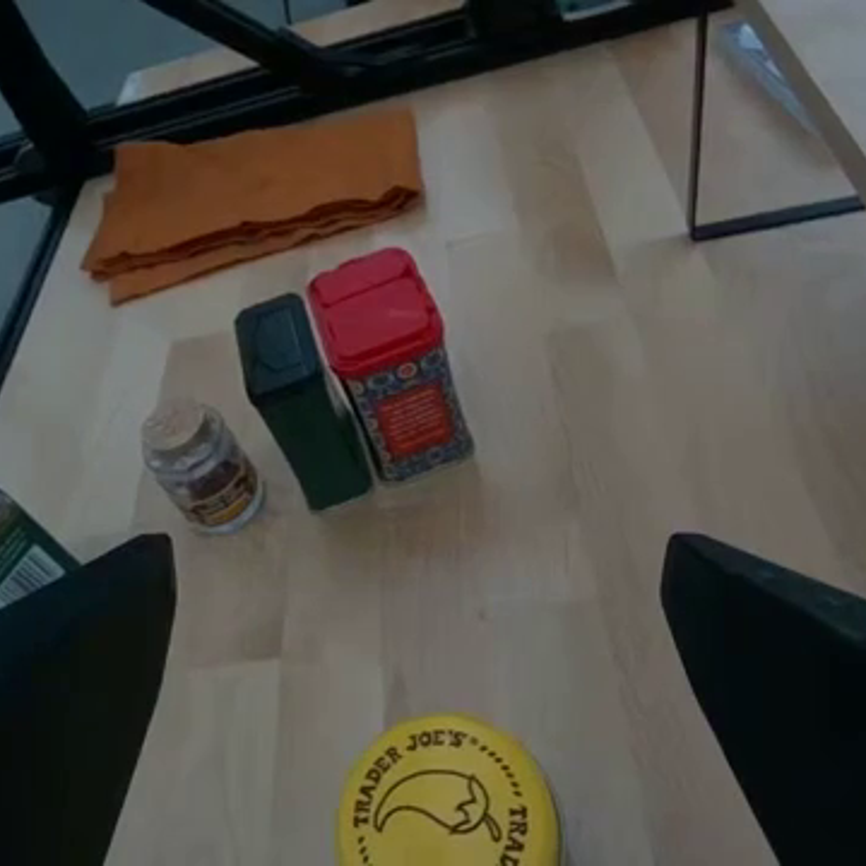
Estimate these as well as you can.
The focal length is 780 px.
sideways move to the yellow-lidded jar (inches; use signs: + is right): 0.5
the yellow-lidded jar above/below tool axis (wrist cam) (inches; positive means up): -3.0
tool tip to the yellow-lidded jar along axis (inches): 1.4
